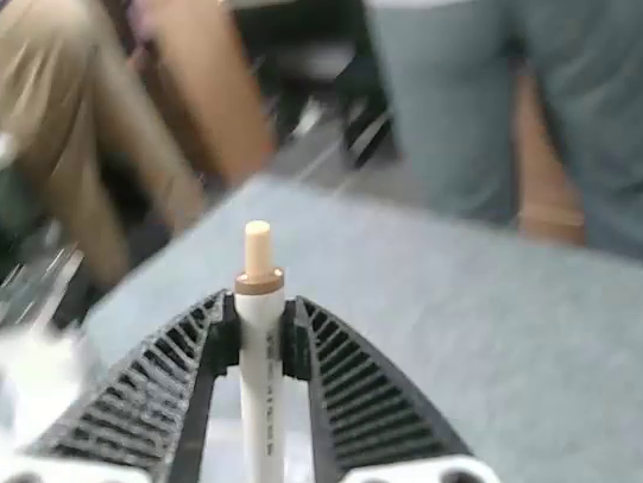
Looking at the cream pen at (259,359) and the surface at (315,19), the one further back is the surface at (315,19).
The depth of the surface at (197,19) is 1715 mm.
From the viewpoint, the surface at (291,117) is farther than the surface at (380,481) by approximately 2192 mm.
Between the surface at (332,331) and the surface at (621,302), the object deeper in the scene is the surface at (621,302).
